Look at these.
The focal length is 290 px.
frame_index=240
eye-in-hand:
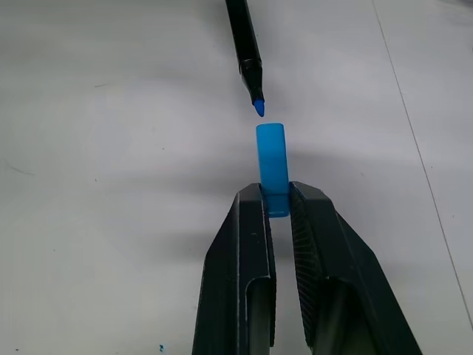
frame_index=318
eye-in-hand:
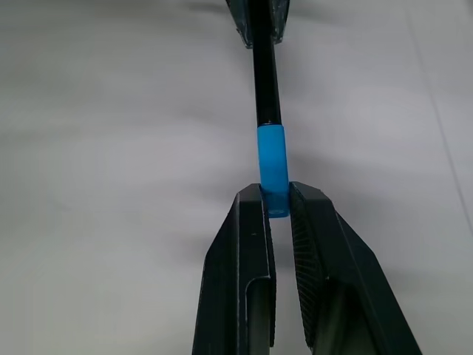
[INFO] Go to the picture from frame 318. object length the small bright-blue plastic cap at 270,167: 3.2 cm
